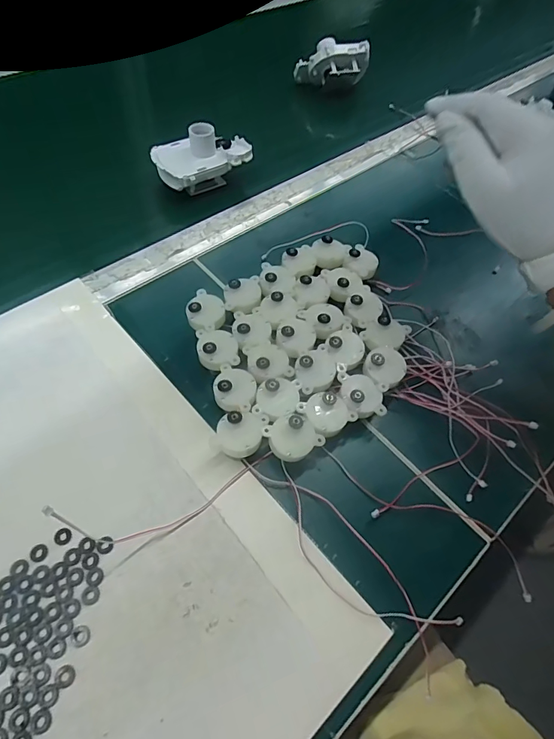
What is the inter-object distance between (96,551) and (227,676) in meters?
0.109

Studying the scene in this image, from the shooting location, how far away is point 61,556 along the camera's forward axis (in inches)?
10.70

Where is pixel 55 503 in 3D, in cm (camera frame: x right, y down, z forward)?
(-15.1, 9.1, 29.3)

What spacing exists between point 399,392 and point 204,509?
0.182 metres

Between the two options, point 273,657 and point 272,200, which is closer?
point 273,657

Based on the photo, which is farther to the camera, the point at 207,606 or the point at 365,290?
the point at 365,290

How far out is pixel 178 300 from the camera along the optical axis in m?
0.395

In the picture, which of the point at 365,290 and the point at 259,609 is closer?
the point at 259,609

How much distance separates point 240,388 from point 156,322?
11.3cm

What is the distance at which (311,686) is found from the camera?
0.809ft

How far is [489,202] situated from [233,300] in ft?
0.663

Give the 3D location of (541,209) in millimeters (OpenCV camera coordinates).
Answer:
(167, -101, 271)

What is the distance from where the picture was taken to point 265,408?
1.034ft

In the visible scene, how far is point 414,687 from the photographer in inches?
14.92

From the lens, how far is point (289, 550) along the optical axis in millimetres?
283

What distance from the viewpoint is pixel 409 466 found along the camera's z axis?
12.79 inches

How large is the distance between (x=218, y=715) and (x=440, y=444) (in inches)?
9.04

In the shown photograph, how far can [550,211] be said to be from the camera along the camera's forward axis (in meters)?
0.270

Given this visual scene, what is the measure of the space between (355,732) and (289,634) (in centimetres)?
17.1

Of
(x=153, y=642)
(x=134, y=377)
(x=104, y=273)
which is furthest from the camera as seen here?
(x=104, y=273)

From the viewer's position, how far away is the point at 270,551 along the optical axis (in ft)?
0.926

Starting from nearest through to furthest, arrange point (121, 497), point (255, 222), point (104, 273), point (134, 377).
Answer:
point (121, 497) → point (134, 377) → point (104, 273) → point (255, 222)

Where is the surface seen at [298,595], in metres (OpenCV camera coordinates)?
(0.014, 0.142, 0.270)
